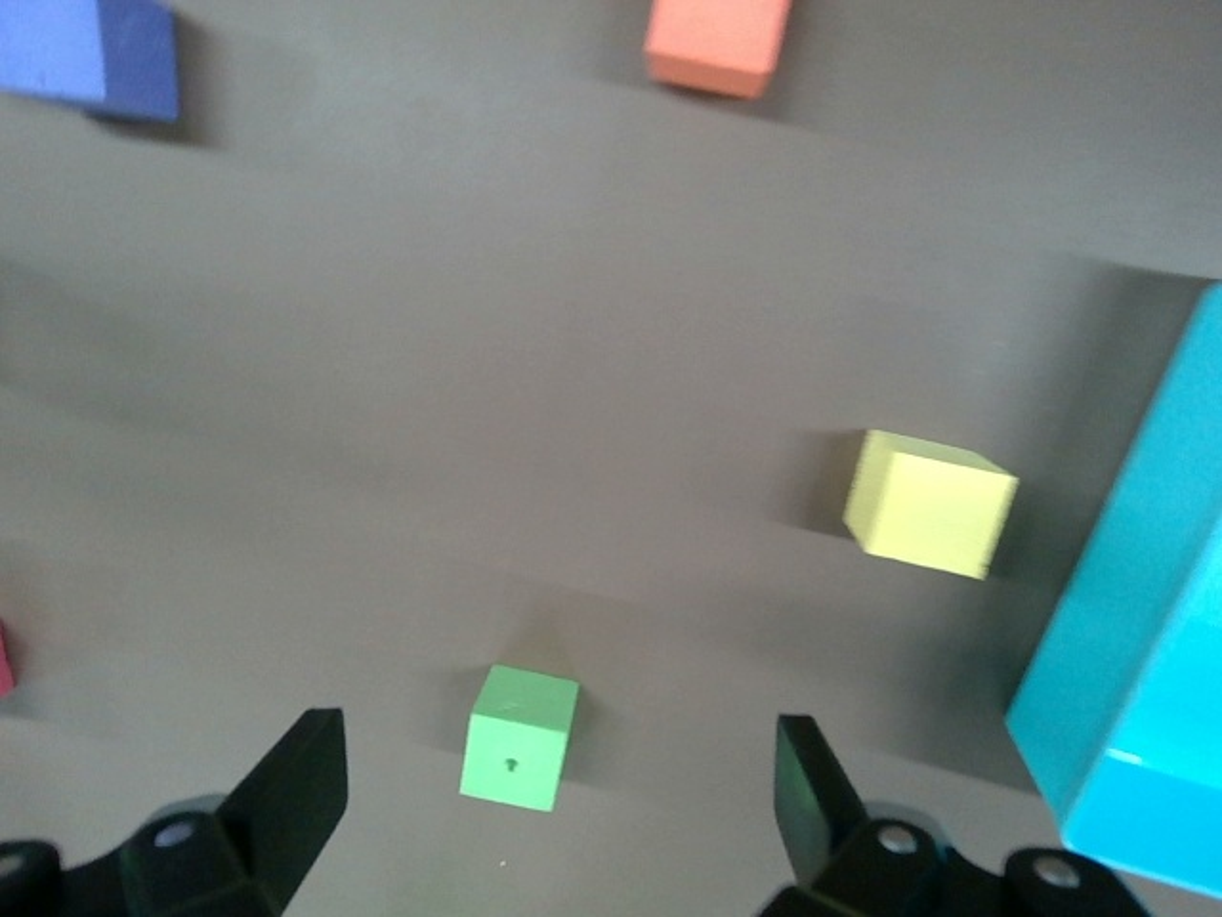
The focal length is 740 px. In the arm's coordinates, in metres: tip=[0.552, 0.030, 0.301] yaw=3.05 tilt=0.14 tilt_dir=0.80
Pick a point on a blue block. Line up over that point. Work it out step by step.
Blue block: pixel (1117, 702)
Spot straight below the gripper: (638, 445)
Offset right in the image ≈ 0.254 m
Offset up in the image ≈ -0.115 m
Image right, in the arm's axes = (cos(yaw), sin(yaw)) = (cos(3.05), sin(3.05)) = (-0.996, 0.091)
Image up, in the arm's axes = (-sin(yaw), cos(yaw)) = (-0.091, -0.996)
Move = offset right * image right + offset up * image up = 0.254 * (-0.996, 0.091) + (-0.115) * (-0.091, -0.996) = (-0.243, 0.138) m
New position = tip + move = (0.552, 0.030) + (-0.243, 0.138) = (0.309, 0.168) m
Length of the move = sqrt((-0.243)^2 + 0.138^2) = 0.279 m
Lined up to begin with (within 0.02 m)? 0.279 >= 0.02, so no
